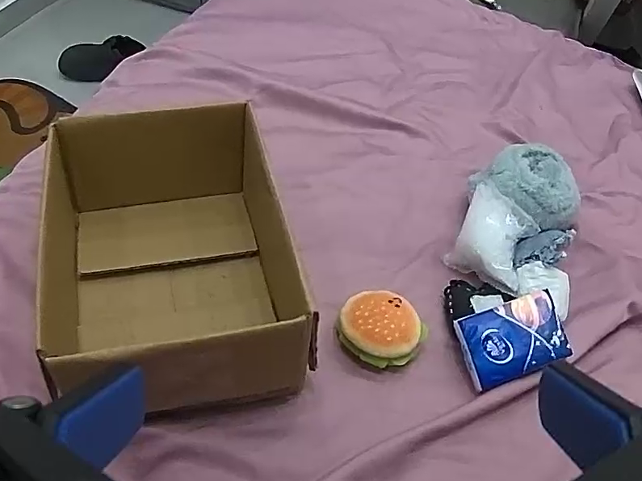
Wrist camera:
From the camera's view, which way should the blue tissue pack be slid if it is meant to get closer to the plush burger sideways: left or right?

Left.

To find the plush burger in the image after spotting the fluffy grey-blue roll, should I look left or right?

Left.

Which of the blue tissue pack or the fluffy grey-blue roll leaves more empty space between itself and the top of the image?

The blue tissue pack.

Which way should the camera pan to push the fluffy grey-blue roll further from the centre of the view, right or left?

Left.

